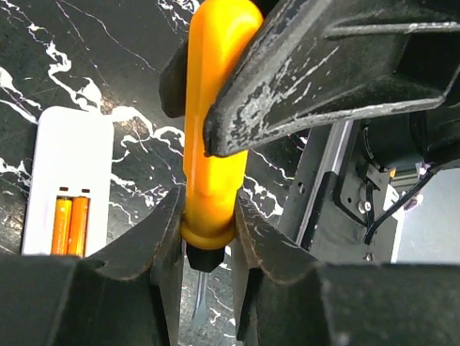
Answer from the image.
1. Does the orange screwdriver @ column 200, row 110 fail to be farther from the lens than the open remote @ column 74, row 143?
Yes
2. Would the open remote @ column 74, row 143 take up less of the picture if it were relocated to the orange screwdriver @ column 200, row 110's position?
No
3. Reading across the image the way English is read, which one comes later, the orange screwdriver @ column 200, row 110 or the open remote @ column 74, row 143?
The orange screwdriver
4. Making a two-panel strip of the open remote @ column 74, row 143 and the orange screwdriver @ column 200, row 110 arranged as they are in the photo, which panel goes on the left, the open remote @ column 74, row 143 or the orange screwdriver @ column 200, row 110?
The open remote
